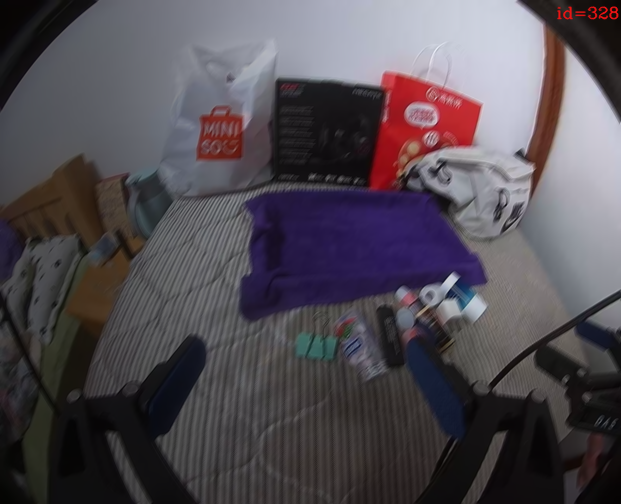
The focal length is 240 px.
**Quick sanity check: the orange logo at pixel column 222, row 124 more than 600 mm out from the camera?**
no

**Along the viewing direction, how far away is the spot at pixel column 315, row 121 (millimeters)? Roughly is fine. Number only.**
400

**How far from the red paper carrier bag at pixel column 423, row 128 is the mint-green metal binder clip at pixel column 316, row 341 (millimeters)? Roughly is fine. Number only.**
442

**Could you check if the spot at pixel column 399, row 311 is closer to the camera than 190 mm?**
no

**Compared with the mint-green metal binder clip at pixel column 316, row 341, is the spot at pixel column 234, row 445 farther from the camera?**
no

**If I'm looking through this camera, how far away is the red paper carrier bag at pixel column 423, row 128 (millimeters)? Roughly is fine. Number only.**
376

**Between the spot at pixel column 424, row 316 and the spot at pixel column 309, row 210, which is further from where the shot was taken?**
spot at pixel column 309, row 210

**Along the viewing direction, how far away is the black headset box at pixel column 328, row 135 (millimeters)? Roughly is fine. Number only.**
423

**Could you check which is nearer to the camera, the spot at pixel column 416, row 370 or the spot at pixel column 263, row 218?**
spot at pixel column 416, row 370

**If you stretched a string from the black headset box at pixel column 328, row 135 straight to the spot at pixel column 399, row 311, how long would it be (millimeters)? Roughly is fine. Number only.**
357

